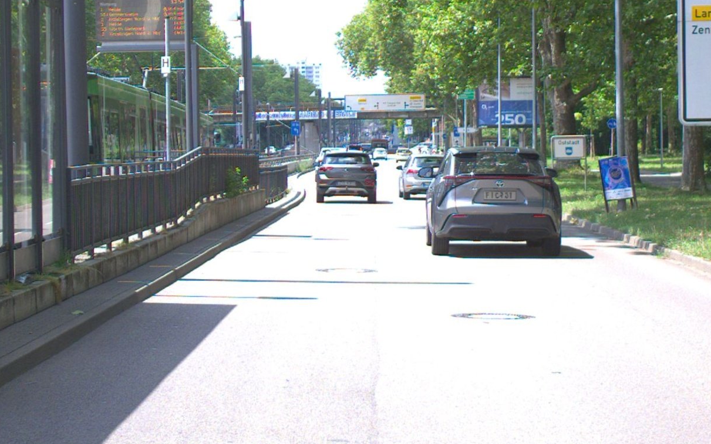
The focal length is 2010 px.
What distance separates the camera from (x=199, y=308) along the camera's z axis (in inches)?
745

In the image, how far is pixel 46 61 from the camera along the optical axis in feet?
57.8

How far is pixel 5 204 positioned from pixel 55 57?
8.52ft

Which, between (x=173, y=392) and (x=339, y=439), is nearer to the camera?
(x=339, y=439)

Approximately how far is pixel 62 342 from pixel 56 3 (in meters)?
4.77

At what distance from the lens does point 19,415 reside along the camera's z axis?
11171mm

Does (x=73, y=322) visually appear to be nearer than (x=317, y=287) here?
Yes

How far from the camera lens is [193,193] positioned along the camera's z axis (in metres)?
29.2

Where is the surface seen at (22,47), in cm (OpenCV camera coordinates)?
(-271, -141, 1634)

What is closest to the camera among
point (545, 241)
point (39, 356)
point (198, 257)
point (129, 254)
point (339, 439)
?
point (339, 439)

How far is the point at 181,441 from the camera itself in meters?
10.3

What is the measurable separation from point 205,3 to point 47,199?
54.1 feet

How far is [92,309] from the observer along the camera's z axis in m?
17.3

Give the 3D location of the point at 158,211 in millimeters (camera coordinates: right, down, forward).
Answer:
(-2453, -131, 24999)

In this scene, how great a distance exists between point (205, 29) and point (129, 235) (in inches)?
477

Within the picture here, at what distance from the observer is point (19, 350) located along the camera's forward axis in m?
13.7

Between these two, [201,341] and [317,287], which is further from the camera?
[317,287]

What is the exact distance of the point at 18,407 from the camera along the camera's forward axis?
11536 mm

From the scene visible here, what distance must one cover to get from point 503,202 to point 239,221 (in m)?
8.99

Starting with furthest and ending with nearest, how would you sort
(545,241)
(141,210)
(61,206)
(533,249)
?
(533,249), (545,241), (141,210), (61,206)

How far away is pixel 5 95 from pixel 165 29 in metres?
18.3

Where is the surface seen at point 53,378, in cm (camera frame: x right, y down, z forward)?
(-195, 100, 1302)

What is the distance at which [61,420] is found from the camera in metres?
11.0
